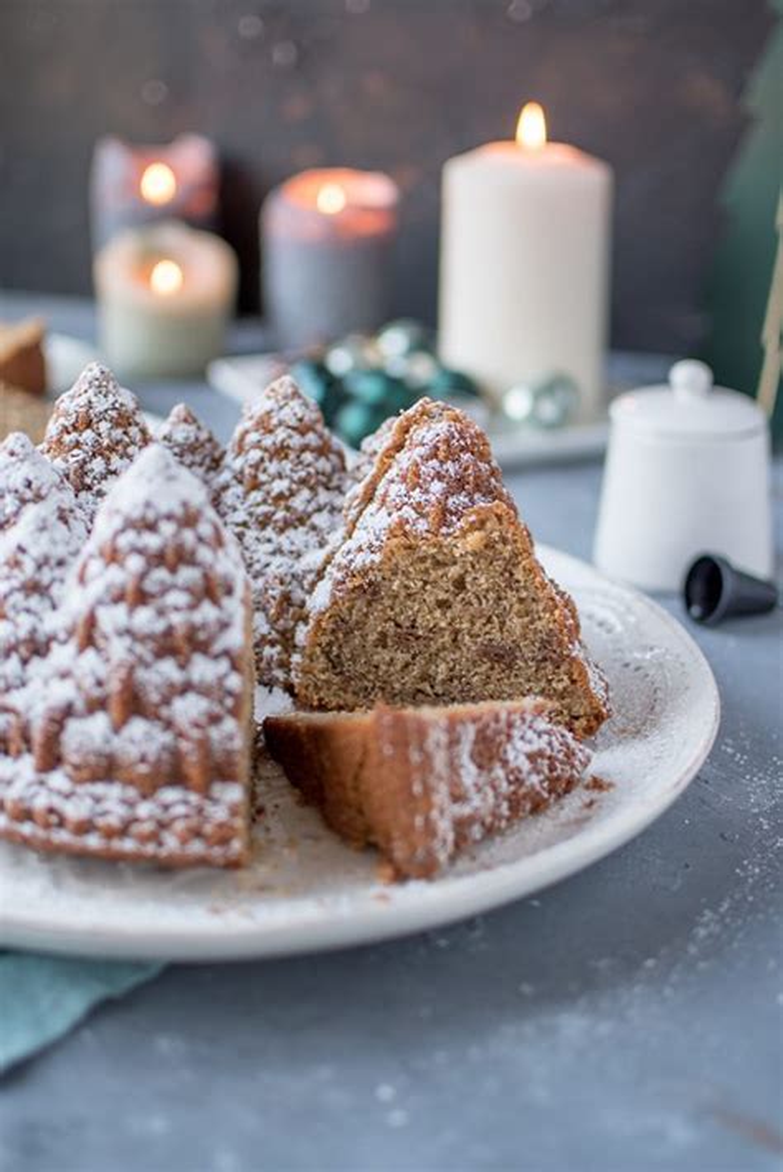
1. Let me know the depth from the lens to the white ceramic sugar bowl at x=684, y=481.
Approximately 0.938 m.
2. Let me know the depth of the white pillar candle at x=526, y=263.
Approximately 1.157 m.
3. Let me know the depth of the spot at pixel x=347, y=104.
Approximately 1.377 m.
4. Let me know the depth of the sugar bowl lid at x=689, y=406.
Approximately 0.946 m.
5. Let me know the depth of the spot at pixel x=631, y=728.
Approximately 0.758 m.
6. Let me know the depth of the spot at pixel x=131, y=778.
Approximately 0.673 m.
